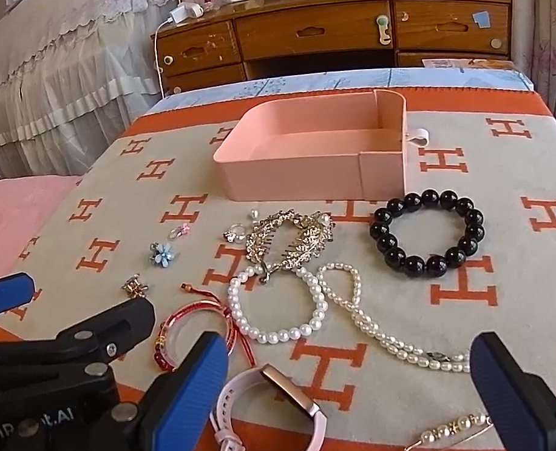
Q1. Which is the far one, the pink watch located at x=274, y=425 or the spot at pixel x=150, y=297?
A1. The spot at pixel x=150, y=297.

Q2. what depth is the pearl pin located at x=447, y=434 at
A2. 15.6 centimeters.

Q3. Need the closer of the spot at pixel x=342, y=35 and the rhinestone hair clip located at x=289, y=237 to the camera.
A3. The rhinestone hair clip located at x=289, y=237.

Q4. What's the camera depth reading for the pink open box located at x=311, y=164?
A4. 30.7 centimeters.

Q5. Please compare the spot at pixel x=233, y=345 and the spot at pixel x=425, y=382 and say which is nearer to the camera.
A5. The spot at pixel x=425, y=382.

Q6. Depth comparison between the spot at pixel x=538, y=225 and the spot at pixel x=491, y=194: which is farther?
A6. The spot at pixel x=491, y=194.

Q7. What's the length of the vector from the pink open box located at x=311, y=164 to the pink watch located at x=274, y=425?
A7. 20.4 centimeters.

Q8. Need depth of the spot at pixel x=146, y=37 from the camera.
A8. 127.6 centimeters.

